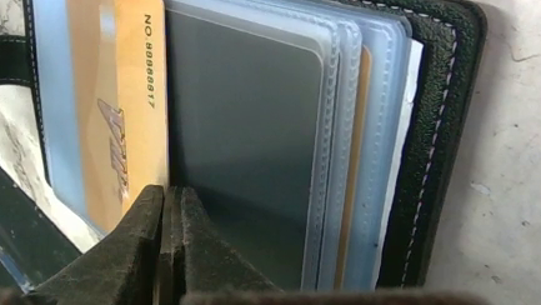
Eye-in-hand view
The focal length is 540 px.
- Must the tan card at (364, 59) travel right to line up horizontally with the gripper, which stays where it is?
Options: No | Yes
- No
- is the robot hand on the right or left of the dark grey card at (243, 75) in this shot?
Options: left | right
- left
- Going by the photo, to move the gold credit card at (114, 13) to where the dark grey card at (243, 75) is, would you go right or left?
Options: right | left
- right
